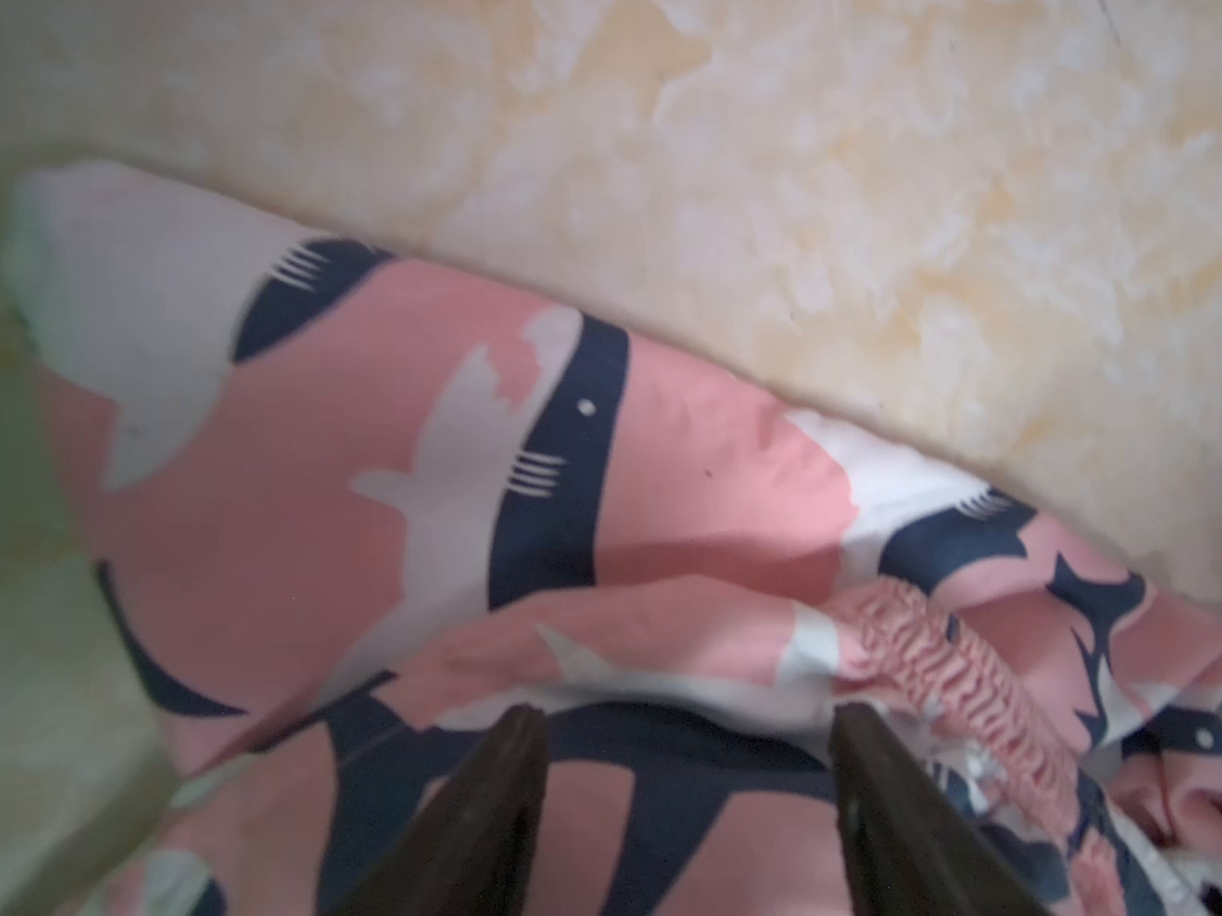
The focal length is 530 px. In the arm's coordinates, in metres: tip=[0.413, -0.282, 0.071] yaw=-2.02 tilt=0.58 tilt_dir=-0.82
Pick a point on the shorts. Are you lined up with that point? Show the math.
Shorts: at (407, 457)
Where the gripper would land: (656, 686)
Gap right in the image ≈ -0.055 m
Gap up in the image ≈ 0.047 m
Image right, in the arm's axes = (cos(yaw), sin(yaw)) = (cos(-2.02), sin(-2.02)) = (-0.434, -0.901)
Image up, in the arm's axes = (-sin(yaw), cos(yaw)) = (0.901, -0.434)
Move = gap right × image right + gap up × image up = -0.055 × (-0.434, -0.901) + 0.047 × (0.901, -0.434) = (0.066, 0.029) m
Goal = tip + move = (0.413, -0.282) + (0.066, 0.029) = (0.479, -0.253) m
Distance to move = √(0.066² + 0.029²) = 0.072 m
Lined up (within 0.02 m)? 0.072 ≥ 0.02, so no
